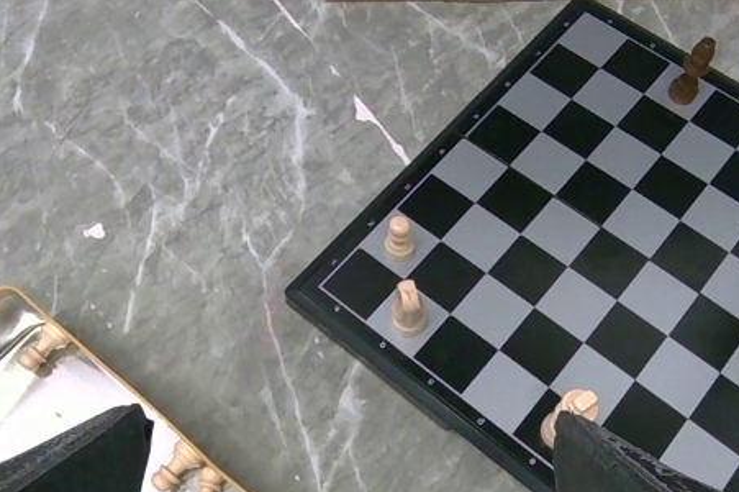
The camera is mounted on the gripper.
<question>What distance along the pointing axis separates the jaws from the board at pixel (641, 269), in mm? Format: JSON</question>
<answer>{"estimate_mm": 194}</answer>
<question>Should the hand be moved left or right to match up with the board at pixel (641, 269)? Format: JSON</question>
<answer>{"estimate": "right"}</answer>
